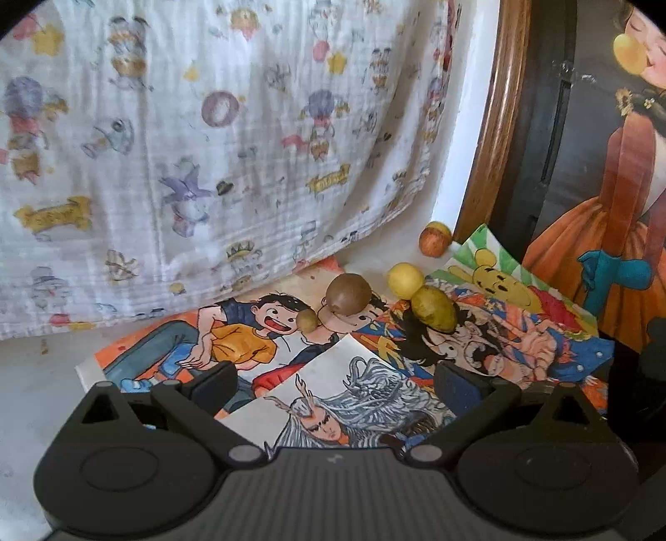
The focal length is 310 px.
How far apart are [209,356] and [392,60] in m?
0.431

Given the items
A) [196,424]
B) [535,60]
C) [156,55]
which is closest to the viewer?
[196,424]

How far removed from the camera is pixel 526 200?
2.422ft

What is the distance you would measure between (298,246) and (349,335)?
130mm

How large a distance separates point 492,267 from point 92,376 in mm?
725

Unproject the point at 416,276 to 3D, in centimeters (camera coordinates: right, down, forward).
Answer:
(11.8, -1.8, 44.5)

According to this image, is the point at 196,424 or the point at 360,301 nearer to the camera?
the point at 196,424

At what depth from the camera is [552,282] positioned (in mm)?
750

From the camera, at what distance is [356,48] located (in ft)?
0.931

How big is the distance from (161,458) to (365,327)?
1.126 feet

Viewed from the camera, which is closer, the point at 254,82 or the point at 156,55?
the point at 156,55

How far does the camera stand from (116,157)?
184 mm

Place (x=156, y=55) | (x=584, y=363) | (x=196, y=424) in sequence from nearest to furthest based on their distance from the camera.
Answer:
(x=196, y=424) < (x=156, y=55) < (x=584, y=363)

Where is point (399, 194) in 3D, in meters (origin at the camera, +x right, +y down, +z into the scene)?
(0.111, -0.164, 0.512)

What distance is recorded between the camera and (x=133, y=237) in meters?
0.227

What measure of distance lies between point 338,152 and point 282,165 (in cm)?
8.4

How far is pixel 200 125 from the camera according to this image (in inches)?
8.76

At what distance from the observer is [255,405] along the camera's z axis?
25.8 cm

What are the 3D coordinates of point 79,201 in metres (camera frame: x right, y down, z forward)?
(-0.205, -0.070, 0.176)

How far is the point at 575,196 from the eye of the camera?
63.1 cm

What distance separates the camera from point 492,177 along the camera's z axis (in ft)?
1.961

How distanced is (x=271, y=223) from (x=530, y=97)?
0.811 m

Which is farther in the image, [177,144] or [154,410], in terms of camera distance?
[177,144]
